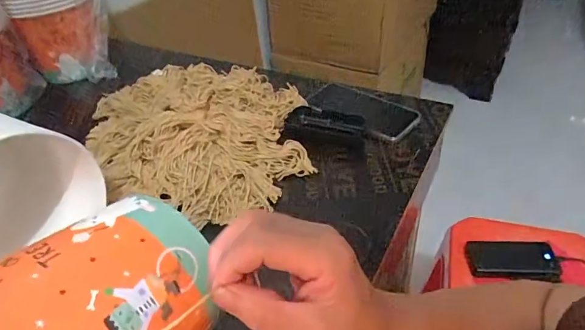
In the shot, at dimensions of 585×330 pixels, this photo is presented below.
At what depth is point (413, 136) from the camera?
561 millimetres

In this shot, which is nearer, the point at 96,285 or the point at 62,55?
the point at 96,285

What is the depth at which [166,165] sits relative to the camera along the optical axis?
0.494 meters

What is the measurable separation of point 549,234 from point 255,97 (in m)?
0.662

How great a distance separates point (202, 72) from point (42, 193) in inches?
10.75

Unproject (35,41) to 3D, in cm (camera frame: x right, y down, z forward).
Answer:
(-41.4, -19.9, 65.8)

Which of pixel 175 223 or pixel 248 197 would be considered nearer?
pixel 175 223

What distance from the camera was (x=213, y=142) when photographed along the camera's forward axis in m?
0.515

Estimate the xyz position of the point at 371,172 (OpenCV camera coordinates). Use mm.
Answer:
(99, 10, 512)

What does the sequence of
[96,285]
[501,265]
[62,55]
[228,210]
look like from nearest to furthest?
[96,285] < [228,210] < [62,55] < [501,265]

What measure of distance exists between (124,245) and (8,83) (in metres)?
0.515

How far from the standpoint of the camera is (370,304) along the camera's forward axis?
23.6cm

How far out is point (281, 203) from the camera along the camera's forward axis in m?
0.481

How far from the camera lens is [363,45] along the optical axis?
1292mm

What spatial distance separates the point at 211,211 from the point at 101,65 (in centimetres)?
42.8

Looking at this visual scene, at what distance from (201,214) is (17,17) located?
0.456 metres

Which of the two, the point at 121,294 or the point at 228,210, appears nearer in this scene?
the point at 121,294

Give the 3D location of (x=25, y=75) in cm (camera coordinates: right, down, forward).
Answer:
(-42.8, -14.3, 65.3)

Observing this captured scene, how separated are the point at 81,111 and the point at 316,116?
43.8cm

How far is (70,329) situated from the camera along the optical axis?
223 mm

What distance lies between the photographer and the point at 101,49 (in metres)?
0.711

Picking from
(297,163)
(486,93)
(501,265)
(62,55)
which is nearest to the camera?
(297,163)

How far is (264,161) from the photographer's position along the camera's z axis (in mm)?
515
